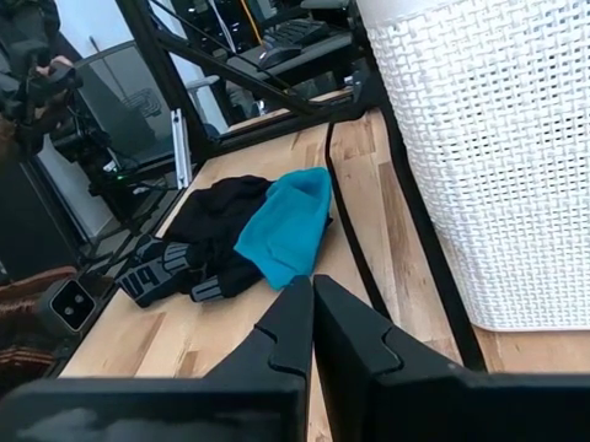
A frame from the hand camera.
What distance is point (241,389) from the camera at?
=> 1.3 inches.
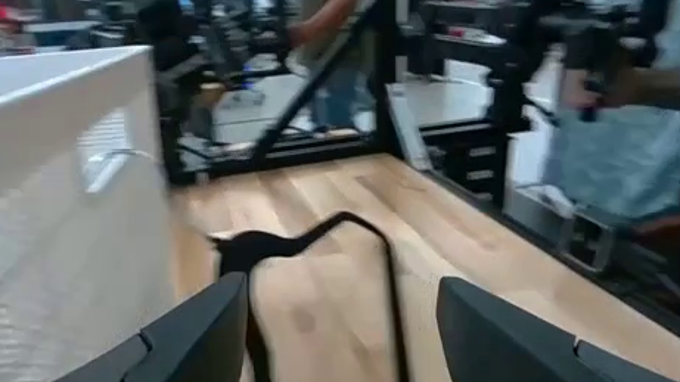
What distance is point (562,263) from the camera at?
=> 17.6 inches.
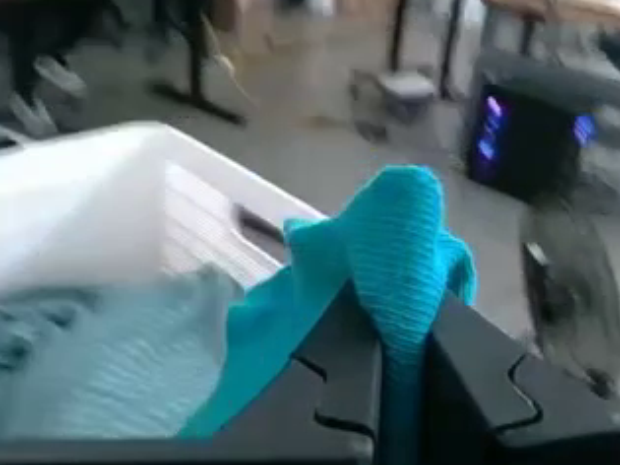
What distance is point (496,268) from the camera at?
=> 94.2 inches.
